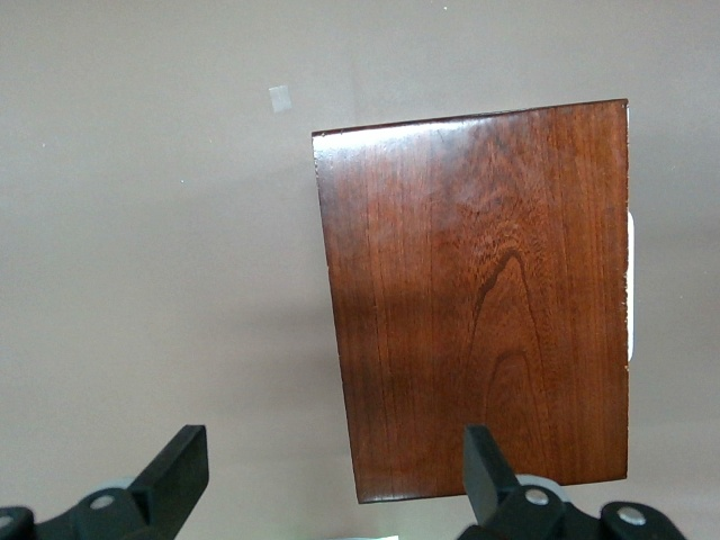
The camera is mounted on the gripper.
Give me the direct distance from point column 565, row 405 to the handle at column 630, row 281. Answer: 12.3 cm.
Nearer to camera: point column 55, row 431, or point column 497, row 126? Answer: Point column 497, row 126.
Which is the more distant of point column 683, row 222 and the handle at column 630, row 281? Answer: Point column 683, row 222.
